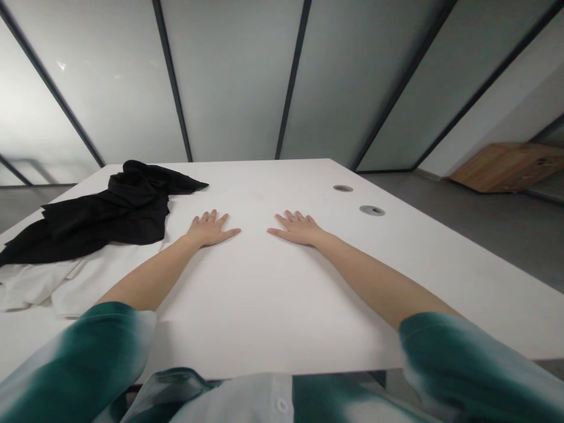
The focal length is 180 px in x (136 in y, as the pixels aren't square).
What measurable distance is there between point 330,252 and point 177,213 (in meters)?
0.430

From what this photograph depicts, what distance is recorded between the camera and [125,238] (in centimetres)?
35.7

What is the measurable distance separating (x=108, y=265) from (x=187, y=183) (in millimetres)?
425

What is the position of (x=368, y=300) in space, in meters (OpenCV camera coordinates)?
(0.141, 0.205, 0.368)

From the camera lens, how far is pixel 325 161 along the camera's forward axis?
1088 millimetres

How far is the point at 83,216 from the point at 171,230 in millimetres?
213

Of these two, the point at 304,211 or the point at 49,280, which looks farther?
the point at 304,211

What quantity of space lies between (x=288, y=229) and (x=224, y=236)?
0.558 ft

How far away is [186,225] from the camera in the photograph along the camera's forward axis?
45.9cm

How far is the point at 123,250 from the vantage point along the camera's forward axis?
13.23 inches

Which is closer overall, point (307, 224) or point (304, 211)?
point (307, 224)

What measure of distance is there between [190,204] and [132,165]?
0.846ft

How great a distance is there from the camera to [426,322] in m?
0.292

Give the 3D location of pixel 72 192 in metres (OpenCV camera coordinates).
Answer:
(-0.818, -0.100, 0.530)

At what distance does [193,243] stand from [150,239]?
14.2 centimetres

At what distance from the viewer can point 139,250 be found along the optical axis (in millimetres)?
351

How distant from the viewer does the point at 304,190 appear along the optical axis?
2.442 ft

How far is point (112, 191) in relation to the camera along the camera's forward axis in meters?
0.436

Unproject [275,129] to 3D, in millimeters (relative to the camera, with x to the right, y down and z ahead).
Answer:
(-82, -1143, 1976)

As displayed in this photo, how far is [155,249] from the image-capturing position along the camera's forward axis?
36.9 cm
